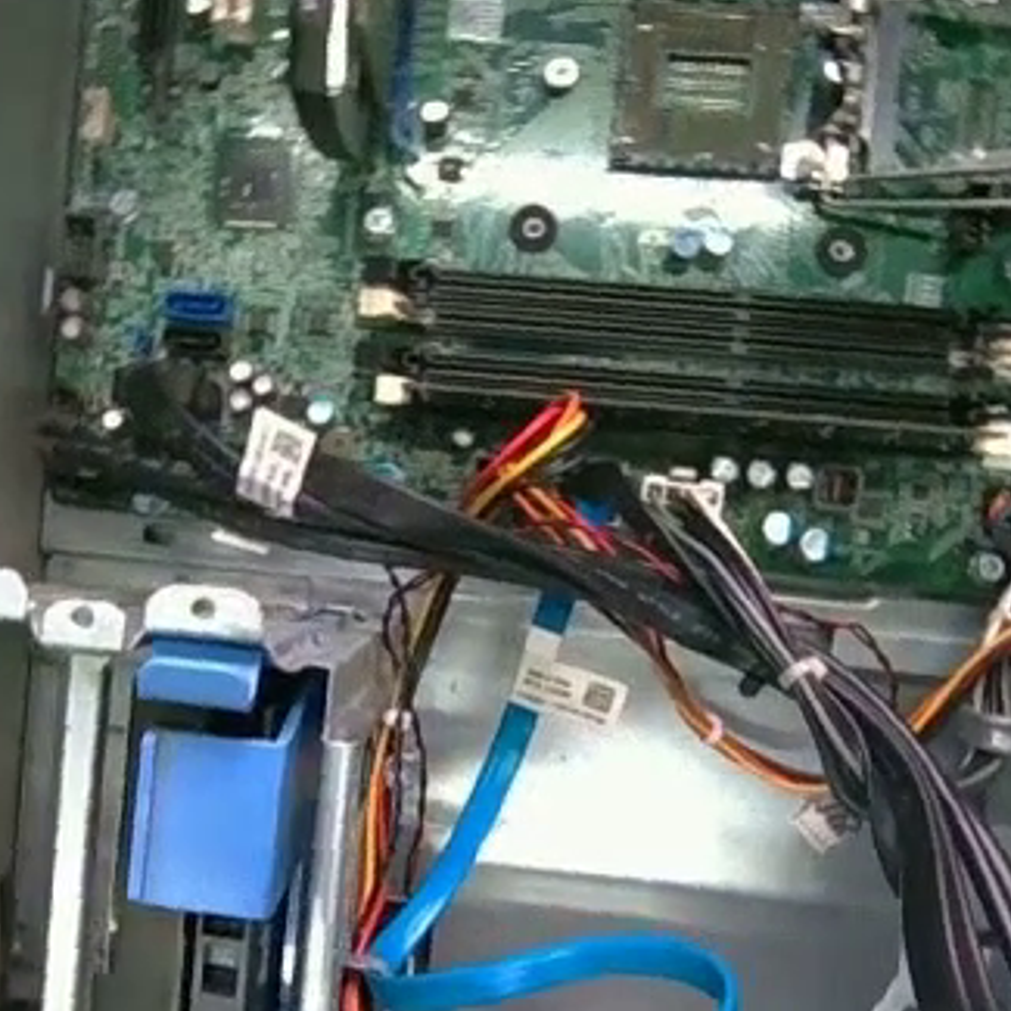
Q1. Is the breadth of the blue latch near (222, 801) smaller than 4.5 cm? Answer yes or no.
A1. yes

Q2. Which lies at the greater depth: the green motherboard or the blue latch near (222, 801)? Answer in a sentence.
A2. Seen from the camera, of the green motherboard and the blue latch near (222, 801) the further one is the green motherboard.

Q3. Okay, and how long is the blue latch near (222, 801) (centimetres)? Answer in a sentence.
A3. Tip to tip, the blue latch near (222, 801) measures about 4.0 cm.

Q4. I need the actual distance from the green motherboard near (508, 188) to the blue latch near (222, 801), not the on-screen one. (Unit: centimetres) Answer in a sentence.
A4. Between the green motherboard near (508, 188) and the blue latch near (222, 801), the distance is 19.4 cm.

